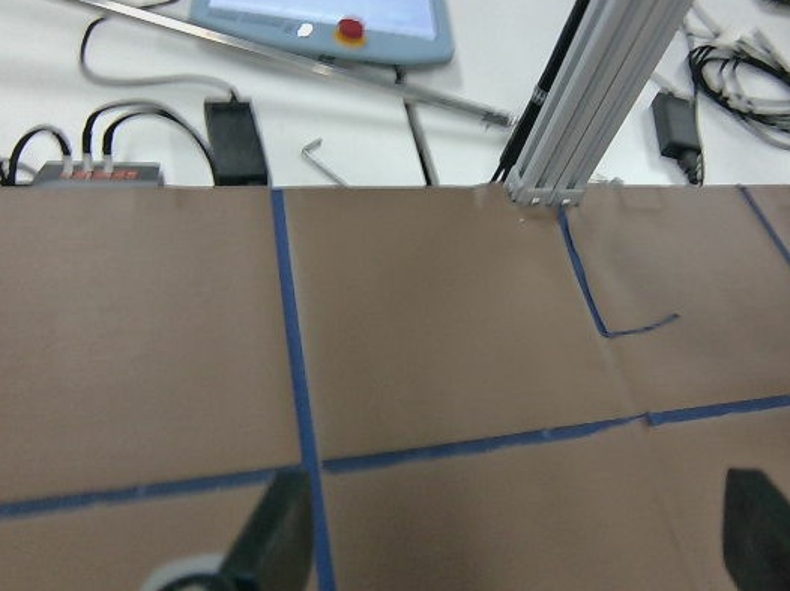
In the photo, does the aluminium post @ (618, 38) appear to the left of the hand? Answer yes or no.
no
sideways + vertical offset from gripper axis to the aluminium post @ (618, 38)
It's 0.088 meters right and 0.157 meters up in the gripper's frame.
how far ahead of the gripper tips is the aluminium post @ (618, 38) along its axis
About 0.350 meters, forward only.
